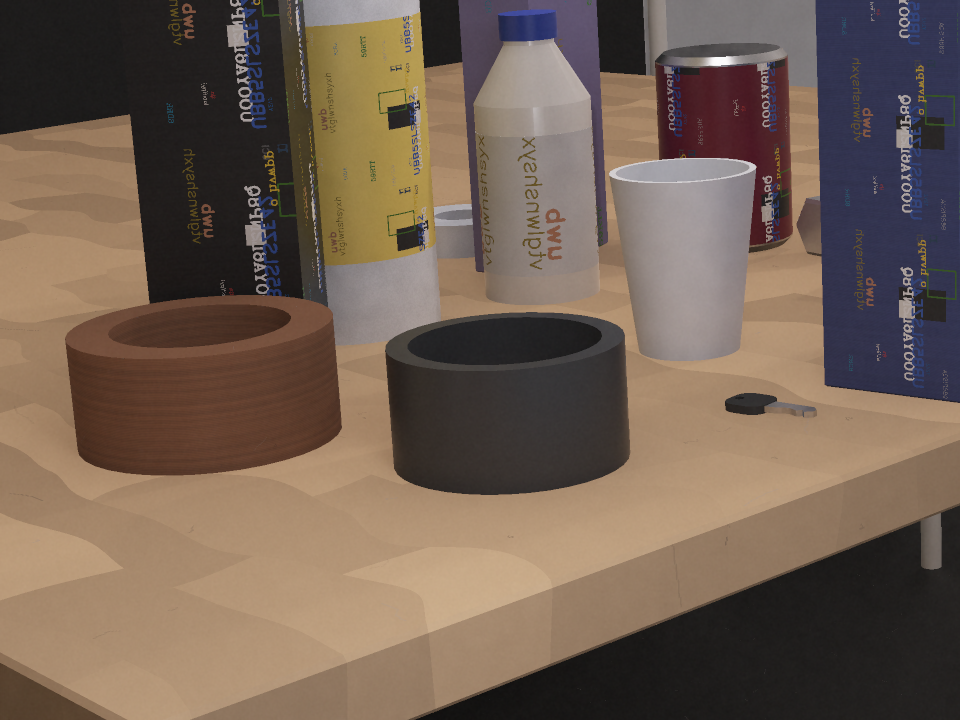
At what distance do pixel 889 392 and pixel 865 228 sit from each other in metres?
0.07

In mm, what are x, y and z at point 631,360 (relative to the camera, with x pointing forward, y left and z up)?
(988, -69, 0)

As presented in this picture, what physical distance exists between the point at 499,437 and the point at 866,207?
200mm

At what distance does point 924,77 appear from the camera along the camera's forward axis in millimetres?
862

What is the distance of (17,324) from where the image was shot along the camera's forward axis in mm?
1143

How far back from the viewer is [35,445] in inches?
35.93

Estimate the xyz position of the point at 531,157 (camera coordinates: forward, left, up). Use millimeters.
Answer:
(1091, -26, 103)

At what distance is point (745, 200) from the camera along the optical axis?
96.8cm

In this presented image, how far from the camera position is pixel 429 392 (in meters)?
0.81

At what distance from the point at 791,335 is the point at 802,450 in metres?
0.18

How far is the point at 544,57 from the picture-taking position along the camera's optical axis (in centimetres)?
109.4

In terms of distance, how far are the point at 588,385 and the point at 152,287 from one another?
244mm

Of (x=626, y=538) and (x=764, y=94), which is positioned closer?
(x=626, y=538)

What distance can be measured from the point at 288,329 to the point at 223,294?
0.285ft

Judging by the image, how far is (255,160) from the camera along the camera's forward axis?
3.092 feet

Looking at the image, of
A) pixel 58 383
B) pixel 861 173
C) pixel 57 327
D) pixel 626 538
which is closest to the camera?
pixel 626 538

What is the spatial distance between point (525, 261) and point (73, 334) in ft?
0.94

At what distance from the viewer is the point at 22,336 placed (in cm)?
111.5

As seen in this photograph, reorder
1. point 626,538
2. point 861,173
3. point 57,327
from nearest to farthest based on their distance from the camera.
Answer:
point 626,538, point 861,173, point 57,327

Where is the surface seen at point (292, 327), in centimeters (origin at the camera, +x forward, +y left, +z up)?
(88.4, 7.7, 1.3)

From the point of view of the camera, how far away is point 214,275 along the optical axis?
0.96 meters
